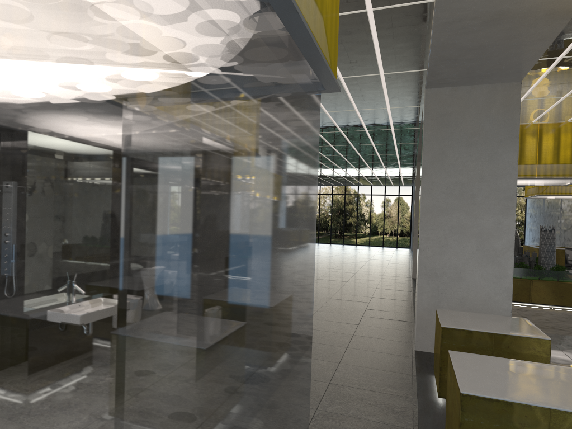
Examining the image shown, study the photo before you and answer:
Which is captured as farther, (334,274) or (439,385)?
(334,274)

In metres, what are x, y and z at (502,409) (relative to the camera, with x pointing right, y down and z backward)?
(1.81, 1.70, -4.69)

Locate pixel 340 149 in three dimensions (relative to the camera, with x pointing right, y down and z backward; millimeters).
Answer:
(2456, -3054, -23662)

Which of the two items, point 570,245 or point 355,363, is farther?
point 570,245

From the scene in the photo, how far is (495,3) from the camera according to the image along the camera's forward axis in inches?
262

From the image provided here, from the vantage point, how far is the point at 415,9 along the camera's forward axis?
802cm

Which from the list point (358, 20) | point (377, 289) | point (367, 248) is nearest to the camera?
point (358, 20)

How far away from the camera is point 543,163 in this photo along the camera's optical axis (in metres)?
17.6

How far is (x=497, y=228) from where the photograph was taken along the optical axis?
34.2ft

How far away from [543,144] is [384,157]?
382 inches

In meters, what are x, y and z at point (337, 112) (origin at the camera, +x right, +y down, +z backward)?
(1.50, -3.12, -15.41)

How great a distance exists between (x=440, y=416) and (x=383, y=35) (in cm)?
621

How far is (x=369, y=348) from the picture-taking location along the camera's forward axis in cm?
1049

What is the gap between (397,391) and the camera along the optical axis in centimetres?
804

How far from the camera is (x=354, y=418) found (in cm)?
674

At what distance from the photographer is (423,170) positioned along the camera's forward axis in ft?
35.2

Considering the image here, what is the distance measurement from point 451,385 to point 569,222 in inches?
1297

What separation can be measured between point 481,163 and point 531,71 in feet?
8.73

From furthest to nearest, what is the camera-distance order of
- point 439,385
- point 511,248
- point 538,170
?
1. point 538,170
2. point 511,248
3. point 439,385

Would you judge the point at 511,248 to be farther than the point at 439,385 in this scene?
Yes

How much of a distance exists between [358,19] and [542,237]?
15.0 meters

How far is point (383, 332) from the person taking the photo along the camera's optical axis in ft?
39.8

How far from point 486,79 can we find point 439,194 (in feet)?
7.50
